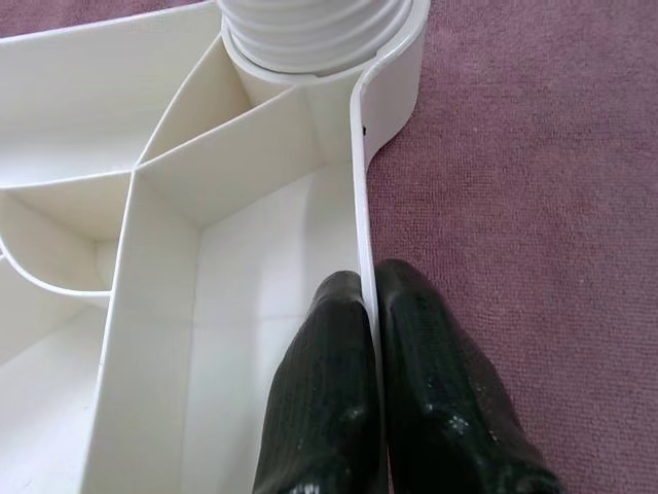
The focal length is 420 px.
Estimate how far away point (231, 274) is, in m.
0.15
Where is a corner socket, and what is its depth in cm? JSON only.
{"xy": [309, 41], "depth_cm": 11.6}
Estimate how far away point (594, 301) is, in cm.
11.9
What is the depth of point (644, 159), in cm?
13.5
